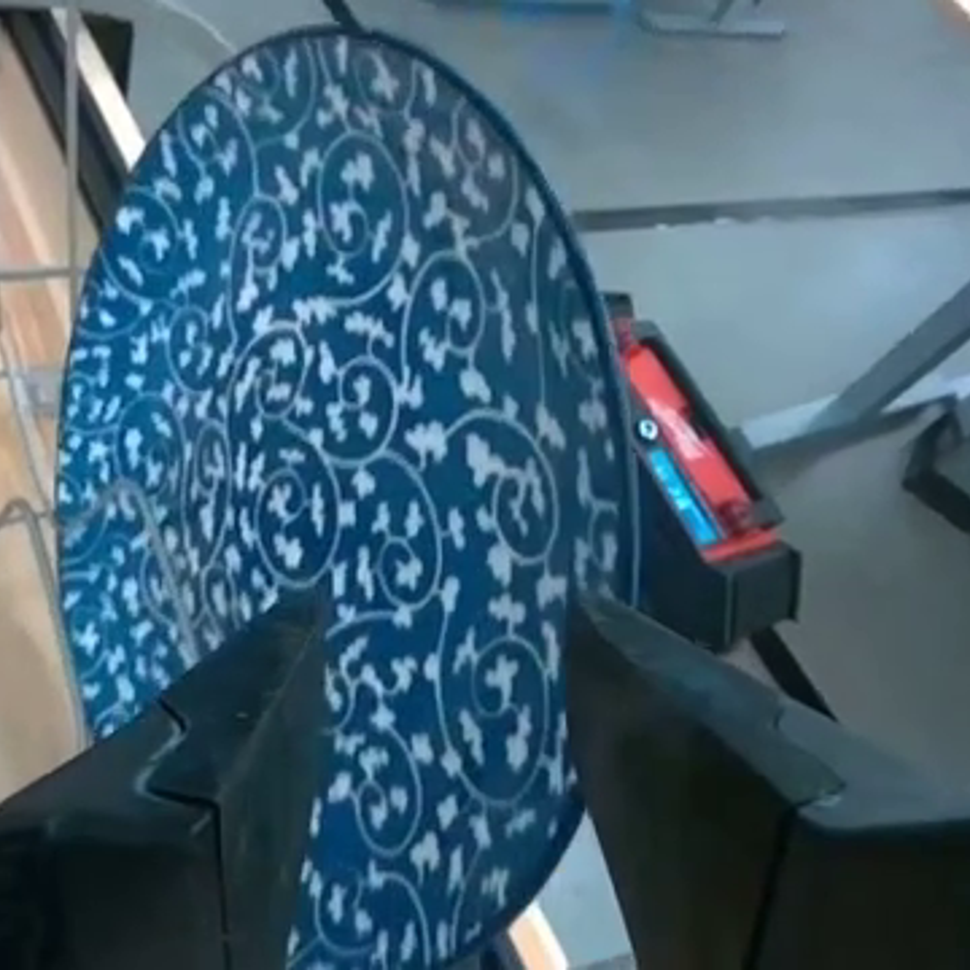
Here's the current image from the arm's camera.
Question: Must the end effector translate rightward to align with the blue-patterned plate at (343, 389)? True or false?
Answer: false

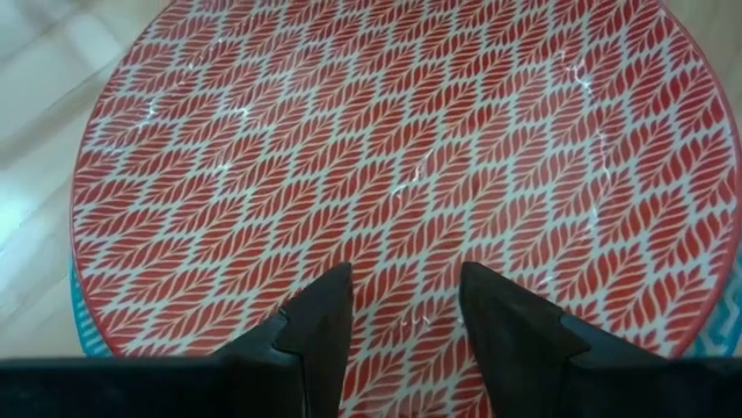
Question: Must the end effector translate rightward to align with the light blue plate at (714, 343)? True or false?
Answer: true

